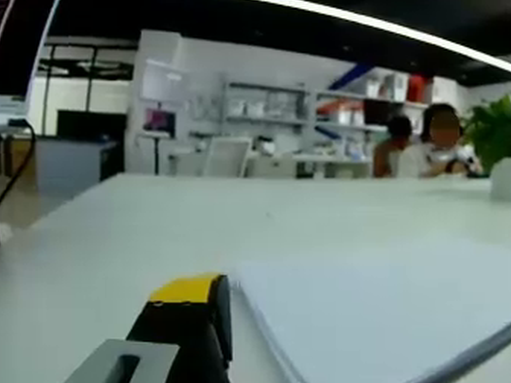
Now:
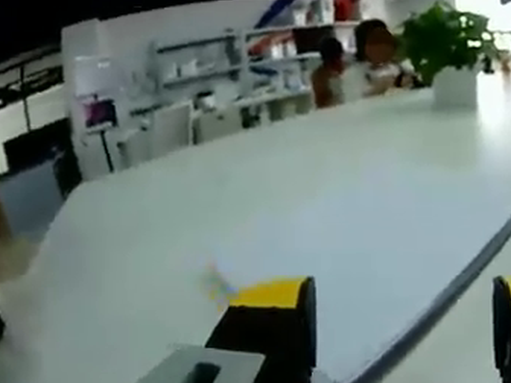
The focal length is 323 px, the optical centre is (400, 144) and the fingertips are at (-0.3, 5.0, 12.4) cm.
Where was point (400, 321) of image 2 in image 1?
[408, 375]
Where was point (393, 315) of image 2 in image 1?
[406, 365]
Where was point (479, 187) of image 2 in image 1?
out of view
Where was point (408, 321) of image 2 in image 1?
[415, 376]
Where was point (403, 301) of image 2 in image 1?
[415, 358]
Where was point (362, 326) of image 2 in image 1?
[372, 368]
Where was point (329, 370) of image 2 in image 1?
out of view
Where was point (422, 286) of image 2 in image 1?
[443, 345]
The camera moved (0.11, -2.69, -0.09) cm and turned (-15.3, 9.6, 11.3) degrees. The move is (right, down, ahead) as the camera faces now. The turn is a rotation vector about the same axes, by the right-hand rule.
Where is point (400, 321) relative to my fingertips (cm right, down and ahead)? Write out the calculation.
In image 1: (408, 375)
Lens distortion: too large to triangulate
Depth by eye ≈ 18.0 cm
Right of the camera ≈ 0.0 cm
Down from the camera ≈ 11.1 cm
Offset = (right, down, depth) − fingertips = (0.0, 11.1, 18.0) − (-0.3, 5.0, 12.4) = (0.3, 6.1, 5.6) cm
Between the fingers? no
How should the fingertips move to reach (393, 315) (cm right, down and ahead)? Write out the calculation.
In image 1: (406, 365)
Lens distortion: too large to triangulate
Depth by eye ≈ 18.8 cm
Right of the camera ≈ -0.5 cm
Down from the camera ≈ 11.1 cm
Offset = (right, down, depth) − fingertips = (-0.5, 11.1, 18.8) − (-0.3, 5.0, 12.4) = (-0.2, 6.1, 6.4) cm
Between the fingers? no
